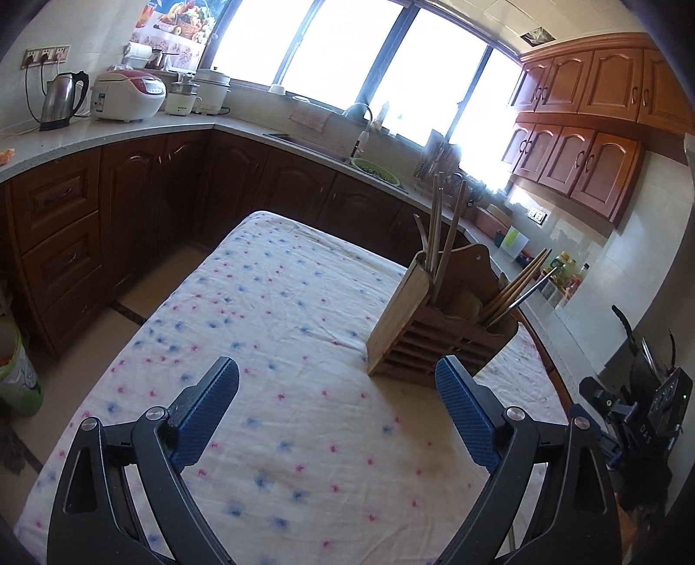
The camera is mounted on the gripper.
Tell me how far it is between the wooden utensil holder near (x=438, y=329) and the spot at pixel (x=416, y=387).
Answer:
About 10.0 cm.
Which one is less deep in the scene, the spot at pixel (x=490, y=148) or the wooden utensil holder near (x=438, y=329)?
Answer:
The wooden utensil holder near (x=438, y=329).
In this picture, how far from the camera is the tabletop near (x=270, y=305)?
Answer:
About 33.4 cm.
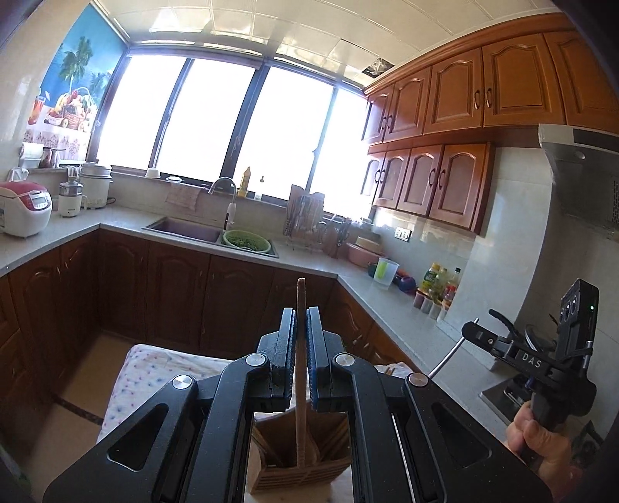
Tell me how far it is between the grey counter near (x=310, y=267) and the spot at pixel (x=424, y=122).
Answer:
About 104.9 cm.
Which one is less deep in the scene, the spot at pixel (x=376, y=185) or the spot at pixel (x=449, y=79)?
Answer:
The spot at pixel (x=449, y=79).
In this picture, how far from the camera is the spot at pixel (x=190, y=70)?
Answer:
About 143.6 cm.
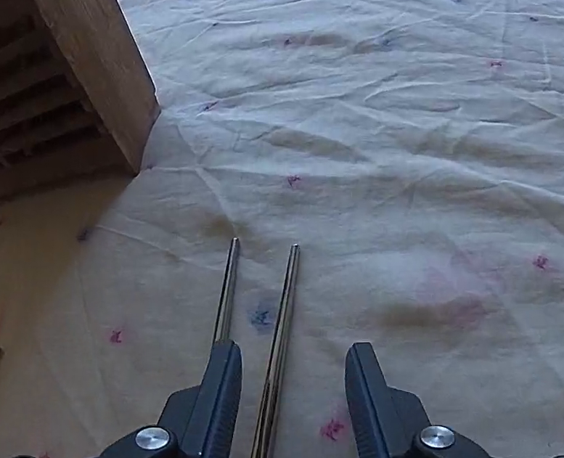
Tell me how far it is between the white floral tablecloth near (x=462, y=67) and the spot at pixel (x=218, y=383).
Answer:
About 19.0 cm.
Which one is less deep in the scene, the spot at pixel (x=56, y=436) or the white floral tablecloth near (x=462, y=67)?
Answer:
The spot at pixel (x=56, y=436).
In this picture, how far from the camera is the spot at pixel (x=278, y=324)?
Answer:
About 14.3 cm.
